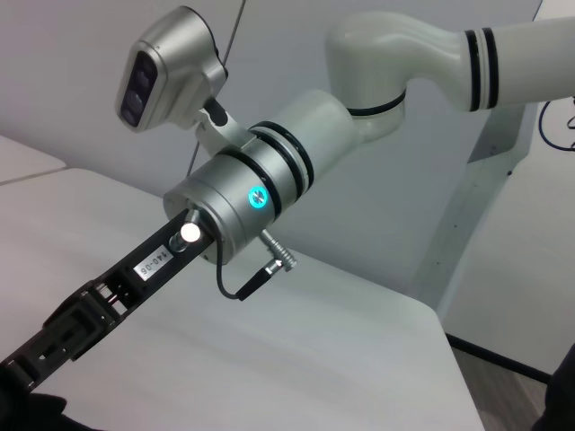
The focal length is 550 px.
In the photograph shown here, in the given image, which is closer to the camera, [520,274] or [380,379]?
[380,379]

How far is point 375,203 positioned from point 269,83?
0.772ft

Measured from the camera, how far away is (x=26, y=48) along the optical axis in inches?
31.88

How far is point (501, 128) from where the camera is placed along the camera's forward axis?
2.026 metres

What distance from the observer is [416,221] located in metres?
0.821

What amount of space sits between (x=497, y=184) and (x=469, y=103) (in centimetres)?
193.7

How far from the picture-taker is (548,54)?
0.441 metres

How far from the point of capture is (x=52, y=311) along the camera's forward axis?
441mm

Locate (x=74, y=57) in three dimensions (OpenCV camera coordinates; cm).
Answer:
(-30.3, -23.7, 80.8)

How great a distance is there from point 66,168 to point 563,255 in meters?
2.471

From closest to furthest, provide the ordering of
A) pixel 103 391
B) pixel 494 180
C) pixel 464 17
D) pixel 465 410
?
pixel 103 391 < pixel 465 410 < pixel 464 17 < pixel 494 180

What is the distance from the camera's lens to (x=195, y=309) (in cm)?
52.9

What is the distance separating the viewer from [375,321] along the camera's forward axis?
667 millimetres

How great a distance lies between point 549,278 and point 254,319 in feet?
8.203

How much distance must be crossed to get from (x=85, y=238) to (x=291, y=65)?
381 millimetres

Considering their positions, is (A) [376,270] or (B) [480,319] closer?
(A) [376,270]

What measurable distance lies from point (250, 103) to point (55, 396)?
0.550m

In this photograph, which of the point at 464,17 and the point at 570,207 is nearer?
the point at 464,17

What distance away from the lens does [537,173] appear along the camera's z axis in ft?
8.294

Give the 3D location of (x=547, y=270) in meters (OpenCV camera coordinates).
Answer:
(1.279, 0.251, 2.658)

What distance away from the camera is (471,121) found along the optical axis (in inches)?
30.52

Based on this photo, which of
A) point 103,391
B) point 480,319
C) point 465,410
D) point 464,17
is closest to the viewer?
point 103,391

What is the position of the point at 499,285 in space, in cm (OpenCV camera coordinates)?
(106.8, 32.6, 269.8)
